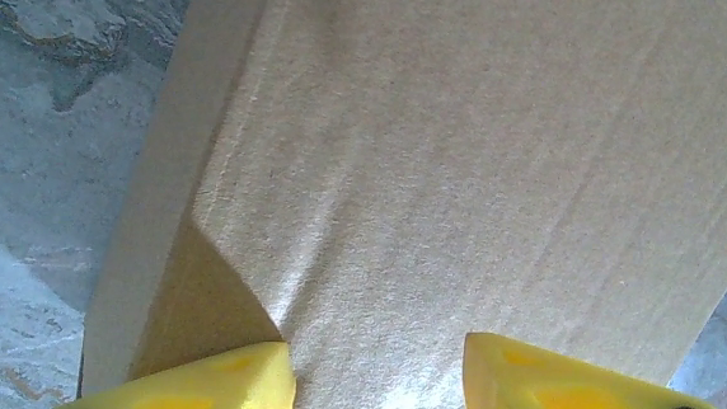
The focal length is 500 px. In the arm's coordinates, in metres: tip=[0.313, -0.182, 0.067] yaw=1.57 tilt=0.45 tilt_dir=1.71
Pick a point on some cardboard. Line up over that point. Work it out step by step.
Cardboard: pixel (481, 80)
Where the gripper would land: (358, 341)
Error right in the picture: about 0.024 m
Error up in the picture: about 0.049 m
Picture right, in the arm's axes = (cos(yaw), sin(yaw)) = (cos(1.57), sin(1.57)) = (0.001, 1.000)
Picture up, in the arm's axes = (-sin(yaw), cos(yaw)) = (-1.000, 0.001)
Move = error right * picture right + error up * picture up = 0.024 * (0.001, 1.000) + 0.049 * (-1.000, 0.001) = (-0.049, 0.024) m
Goal = tip + move = (0.313, -0.182) + (-0.049, 0.024) = (0.264, -0.158) m
Distance to move = sqrt((-0.049)^2 + 0.024^2) = 0.055 m
Lined up before the move (within 0.02 m)? 0.055 >= 0.02, so no
